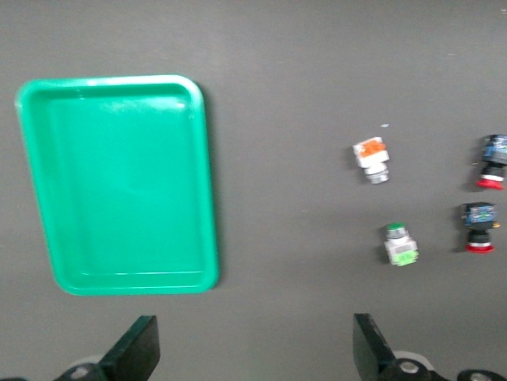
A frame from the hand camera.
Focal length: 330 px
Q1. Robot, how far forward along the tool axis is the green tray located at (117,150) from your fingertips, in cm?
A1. The green tray located at (117,150): 35.8 cm.

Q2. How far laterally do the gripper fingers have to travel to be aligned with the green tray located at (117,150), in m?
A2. Close to 0.237 m left.

